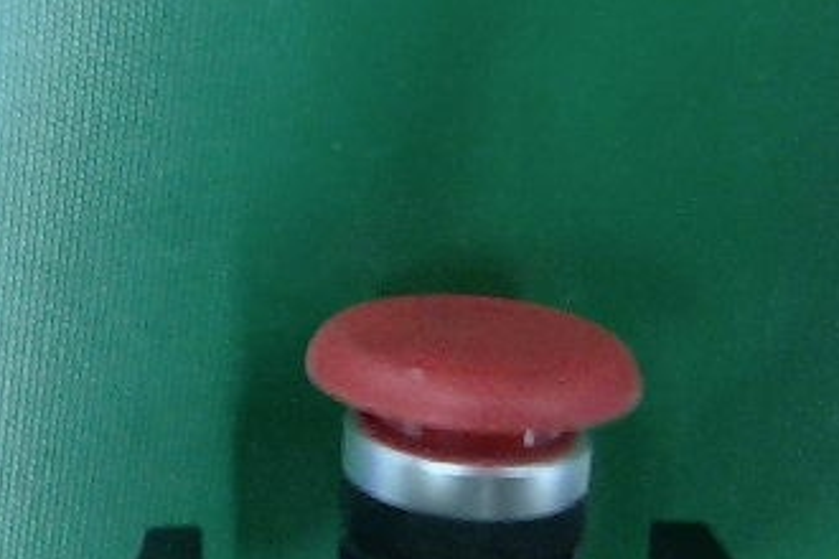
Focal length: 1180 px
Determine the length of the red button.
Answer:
approximately 4.1cm
